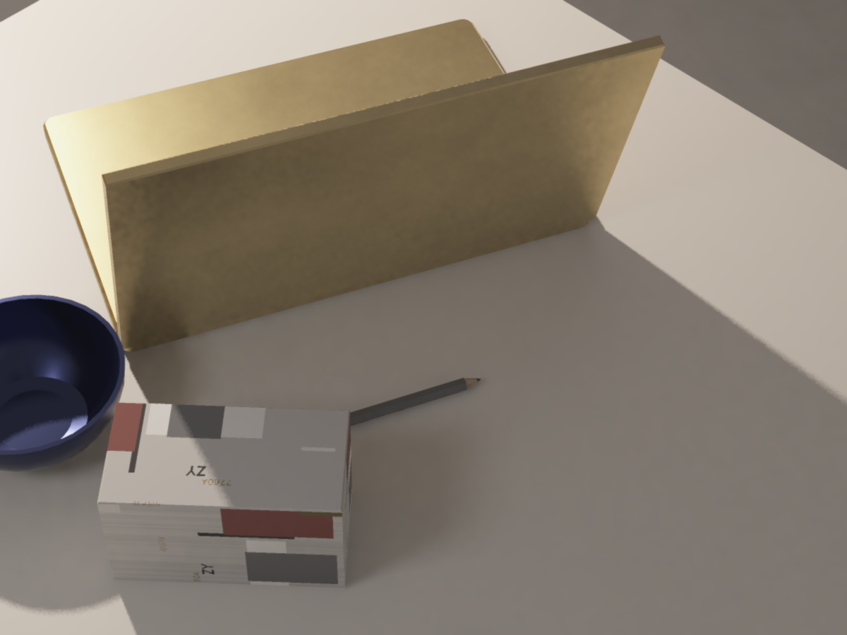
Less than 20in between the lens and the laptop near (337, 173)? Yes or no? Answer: no
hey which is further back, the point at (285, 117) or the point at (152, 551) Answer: the point at (285, 117)
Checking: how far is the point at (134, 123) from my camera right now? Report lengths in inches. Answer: 46.5in
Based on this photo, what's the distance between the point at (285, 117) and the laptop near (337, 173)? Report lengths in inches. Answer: 9.6in
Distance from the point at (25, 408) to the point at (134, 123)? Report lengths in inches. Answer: 9.6in
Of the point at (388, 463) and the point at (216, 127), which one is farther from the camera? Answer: the point at (216, 127)
